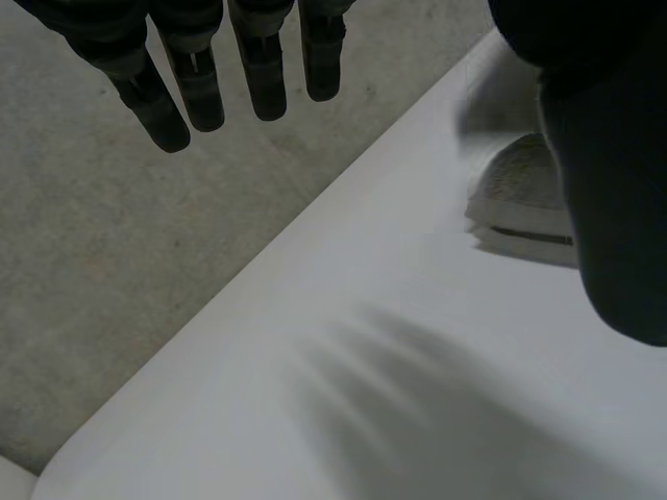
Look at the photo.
[request] How far does the surface at column 147, row 143 lie from the point of view of this shot? [centimeters] A rough figure will do.
[reply] 58 cm
[request] what depth is the surface at column 14, row 279 at
[centimeters] A rough figure will do.
[reply] 53 cm
[request] Give the depth of the surface at column 104, row 281 relative to the camera. [centimeters] A rough figure will do.
[reply] 58 cm
[request] I need the actual distance from the surface at column 104, row 281 to the surface at column 26, row 453, not the on-screen one. [centimeters] A rough figure will do.
[reply] 26 cm
